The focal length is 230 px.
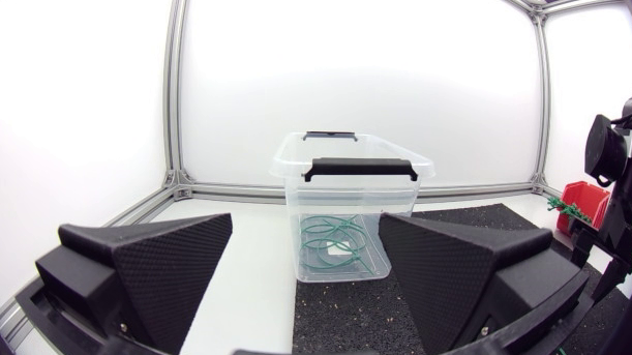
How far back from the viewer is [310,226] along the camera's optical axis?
0.272 meters

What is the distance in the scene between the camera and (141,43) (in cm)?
36.9

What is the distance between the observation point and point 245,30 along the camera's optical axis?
0.518 meters

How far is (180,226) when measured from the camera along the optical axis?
2.36 inches

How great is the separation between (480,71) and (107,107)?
1.002 meters

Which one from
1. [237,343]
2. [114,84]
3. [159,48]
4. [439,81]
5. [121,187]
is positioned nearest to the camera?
[237,343]

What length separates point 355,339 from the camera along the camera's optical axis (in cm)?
21.1

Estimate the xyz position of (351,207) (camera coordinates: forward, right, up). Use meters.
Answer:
(0.263, 0.040, -0.034)

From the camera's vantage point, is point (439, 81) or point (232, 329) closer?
point (232, 329)

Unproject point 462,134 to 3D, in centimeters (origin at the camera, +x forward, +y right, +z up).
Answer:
(61.8, 45.9, 12.4)

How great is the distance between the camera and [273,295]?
294mm

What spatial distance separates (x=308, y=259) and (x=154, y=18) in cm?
65.0

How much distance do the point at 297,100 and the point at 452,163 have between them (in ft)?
1.653

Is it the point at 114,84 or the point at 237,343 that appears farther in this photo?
the point at 114,84

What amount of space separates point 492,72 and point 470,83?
12.6 centimetres

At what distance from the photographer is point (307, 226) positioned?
10.69 inches

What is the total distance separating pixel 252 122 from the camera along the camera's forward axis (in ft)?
1.940

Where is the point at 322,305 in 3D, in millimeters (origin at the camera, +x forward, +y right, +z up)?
(263, 9, -162)

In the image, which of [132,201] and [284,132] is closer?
[132,201]

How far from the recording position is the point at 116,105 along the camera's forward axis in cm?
33.7

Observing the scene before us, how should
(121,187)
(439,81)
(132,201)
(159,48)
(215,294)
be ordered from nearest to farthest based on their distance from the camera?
1. (215,294)
2. (121,187)
3. (132,201)
4. (159,48)
5. (439,81)

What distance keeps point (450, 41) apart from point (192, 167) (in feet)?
2.832

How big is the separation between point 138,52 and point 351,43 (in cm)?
54.1
